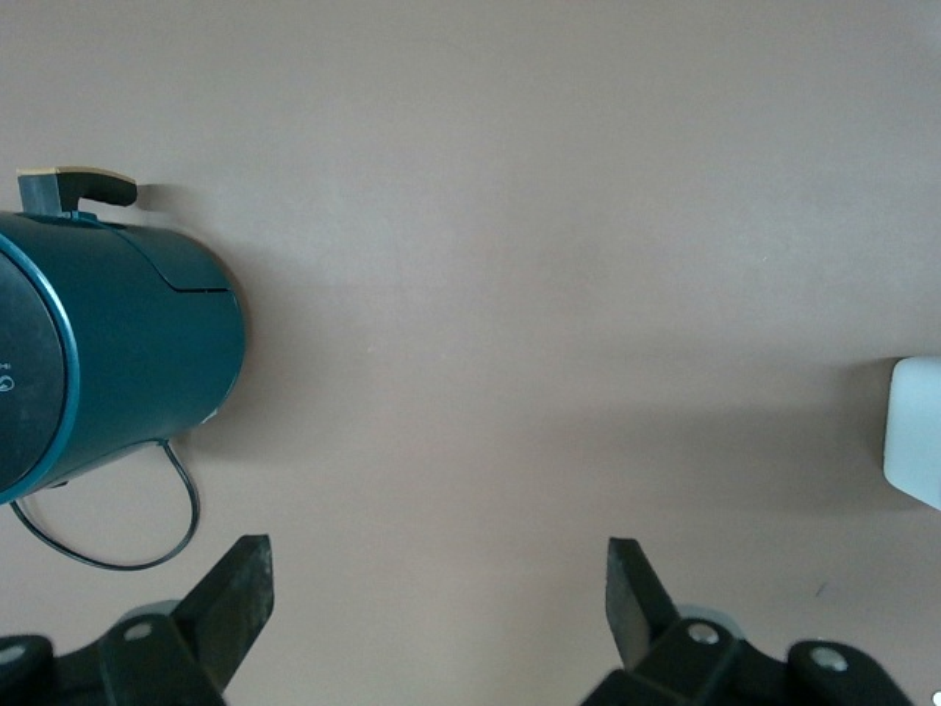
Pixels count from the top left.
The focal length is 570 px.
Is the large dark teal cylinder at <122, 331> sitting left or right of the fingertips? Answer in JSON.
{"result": "left"}
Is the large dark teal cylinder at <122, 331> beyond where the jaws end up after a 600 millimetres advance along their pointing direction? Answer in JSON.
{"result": false}
